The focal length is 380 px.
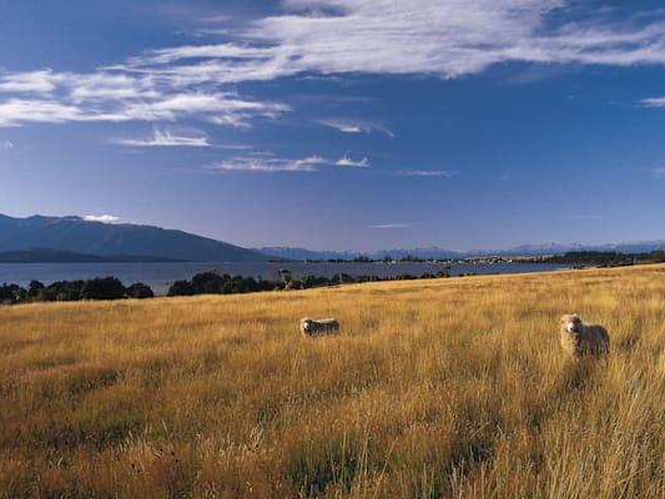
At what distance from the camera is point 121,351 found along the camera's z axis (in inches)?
343

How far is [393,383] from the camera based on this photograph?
17.5ft

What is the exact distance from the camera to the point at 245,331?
1100 cm

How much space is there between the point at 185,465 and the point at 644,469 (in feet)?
11.5

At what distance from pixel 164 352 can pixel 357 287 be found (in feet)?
96.5

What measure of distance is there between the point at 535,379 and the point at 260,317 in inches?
437

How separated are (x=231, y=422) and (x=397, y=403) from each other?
184 cm

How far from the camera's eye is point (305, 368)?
626 cm

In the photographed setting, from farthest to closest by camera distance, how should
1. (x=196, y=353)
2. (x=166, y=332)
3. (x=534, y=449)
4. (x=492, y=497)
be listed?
1. (x=166, y=332)
2. (x=196, y=353)
3. (x=534, y=449)
4. (x=492, y=497)

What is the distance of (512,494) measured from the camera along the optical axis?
8.17 ft

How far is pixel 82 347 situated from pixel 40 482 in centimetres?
741

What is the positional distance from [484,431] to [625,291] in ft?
55.6

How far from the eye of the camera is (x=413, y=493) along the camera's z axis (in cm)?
276

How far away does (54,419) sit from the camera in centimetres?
465

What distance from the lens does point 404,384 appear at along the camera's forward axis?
5.15 meters

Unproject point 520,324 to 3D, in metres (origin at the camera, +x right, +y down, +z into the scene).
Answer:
(4.69, 1.89, 9.15)

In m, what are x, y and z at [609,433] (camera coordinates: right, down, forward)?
(2.37, 1.58, 3.11)

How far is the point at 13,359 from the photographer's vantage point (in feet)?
26.8

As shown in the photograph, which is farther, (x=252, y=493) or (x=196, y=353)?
(x=196, y=353)

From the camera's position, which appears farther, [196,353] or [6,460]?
[196,353]

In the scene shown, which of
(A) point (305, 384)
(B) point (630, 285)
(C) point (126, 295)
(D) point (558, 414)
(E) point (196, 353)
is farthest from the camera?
(C) point (126, 295)

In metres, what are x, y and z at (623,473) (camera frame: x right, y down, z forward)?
(2.12, 1.64, 2.65)

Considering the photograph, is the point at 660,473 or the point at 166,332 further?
the point at 166,332
